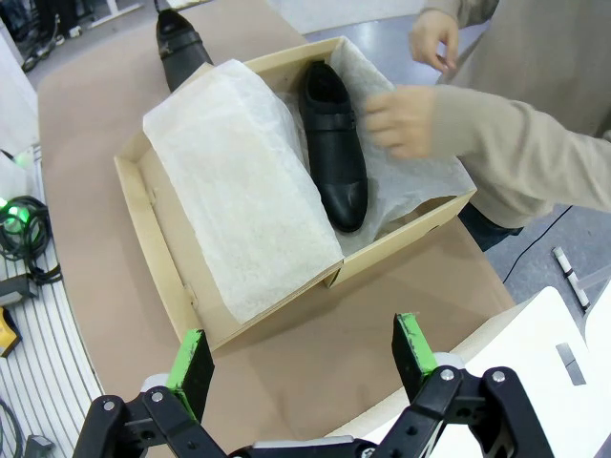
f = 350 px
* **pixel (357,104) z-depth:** 50 centimeters.
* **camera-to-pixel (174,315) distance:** 43 centimeters.
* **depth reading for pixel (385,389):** 41 centimeters.
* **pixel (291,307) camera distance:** 47 centimeters.
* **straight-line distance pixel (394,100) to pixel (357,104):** 16 centimeters.
